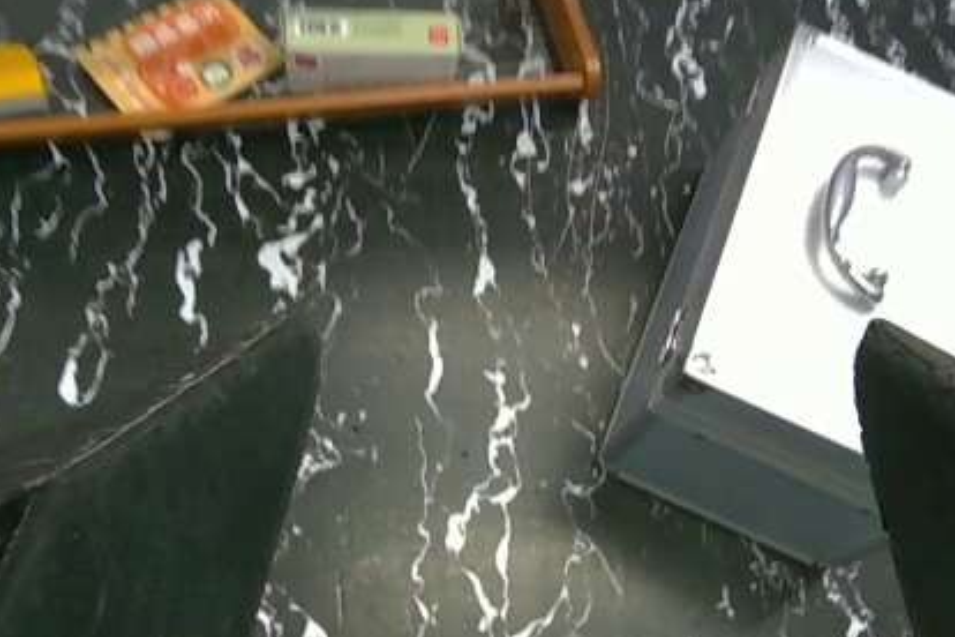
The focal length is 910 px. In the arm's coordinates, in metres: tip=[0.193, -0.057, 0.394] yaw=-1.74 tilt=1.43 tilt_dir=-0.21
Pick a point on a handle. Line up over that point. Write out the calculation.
Handle: pixel (893, 165)
Where the gripper would land: (387, 625)
Error right in the image ≈ 0.233 m
Error up in the image ≈ 0.221 m
Image right, in the arm's axes = (cos(yaw), sin(yaw)) = (cos(-1.74), sin(-1.74)) = (-0.168, -0.986)
Image up, in the arm's axes = (-sin(yaw), cos(yaw)) = (0.986, -0.168)
Move = error right · image right + error up · image up = 0.233 · (-0.168, -0.986) + 0.221 · (0.986, -0.168) = (0.179, -0.267) m
Target = tip + move = (0.193, -0.057) + (0.179, -0.267) = (0.372, -0.324) m
Distance to move = √(0.179² + (-0.267)²) = 0.321 m
Lined up before the move (within 0.02 m)? 0.321 ≥ 0.02, so no
